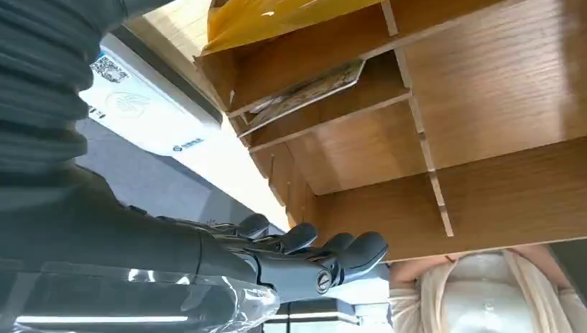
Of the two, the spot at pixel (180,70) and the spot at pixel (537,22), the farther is the spot at pixel (180,70).
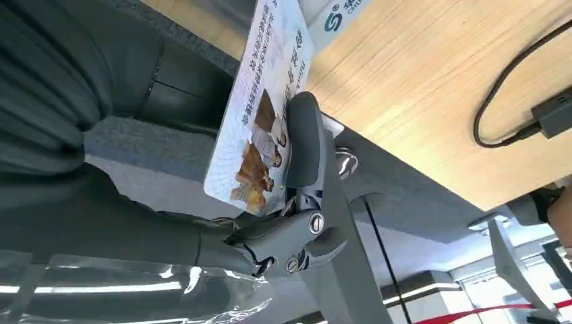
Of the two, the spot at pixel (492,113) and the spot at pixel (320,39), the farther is the spot at pixel (492,113).
